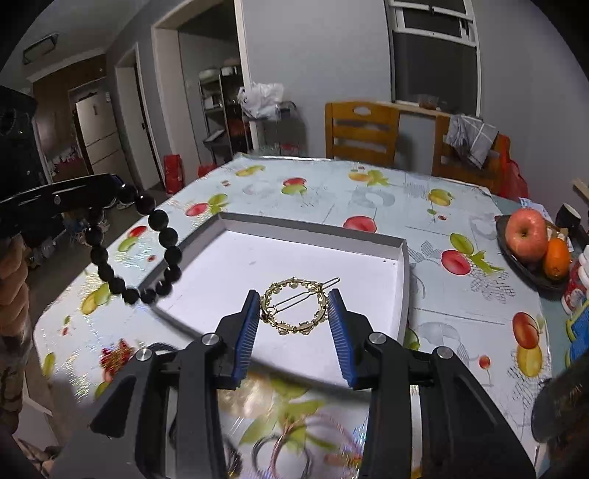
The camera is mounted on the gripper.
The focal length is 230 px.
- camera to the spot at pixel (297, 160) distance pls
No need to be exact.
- The spot at pixel (297, 160) sits about 25 inches away.
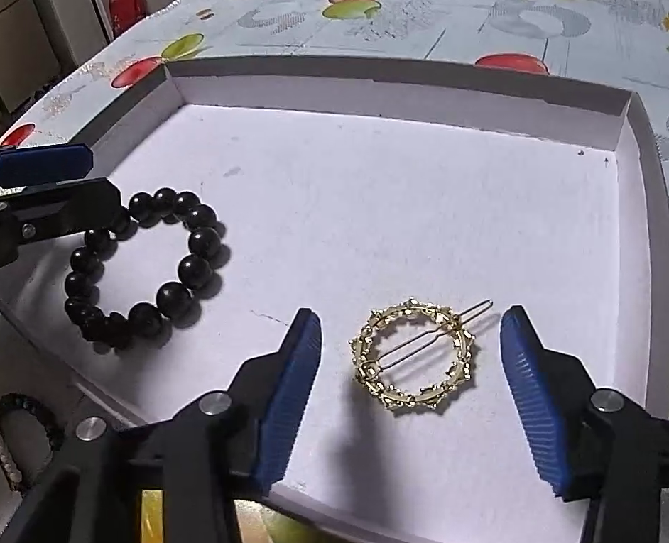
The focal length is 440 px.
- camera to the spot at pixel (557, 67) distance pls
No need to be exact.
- The spot at pixel (557, 67) sits about 10 inches away.
